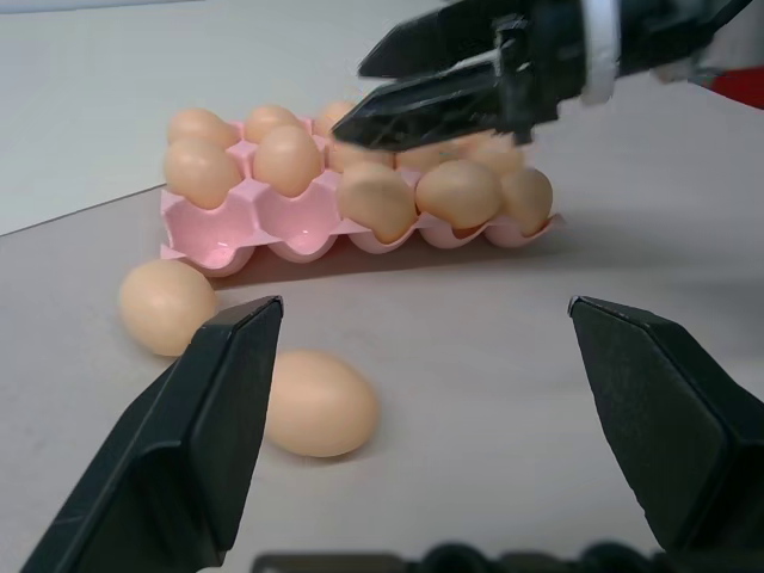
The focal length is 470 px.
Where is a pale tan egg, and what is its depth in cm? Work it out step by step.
Location: (199, 172)
Edge pixels: (166, 154), (231, 188)
Apparent size = sqrt((231 - 166)^2 + (188 - 154)^2) = 73 px
Physical size ≈ 3.9 cm
Depth = focal length * physical size / apparent size = 470 * 3.9 / 73 = 25.1 cm
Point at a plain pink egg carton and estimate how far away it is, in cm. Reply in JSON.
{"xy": [216, 239], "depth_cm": 25.6}
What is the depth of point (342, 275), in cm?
26.9
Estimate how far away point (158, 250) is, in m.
0.264
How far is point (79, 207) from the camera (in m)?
0.284
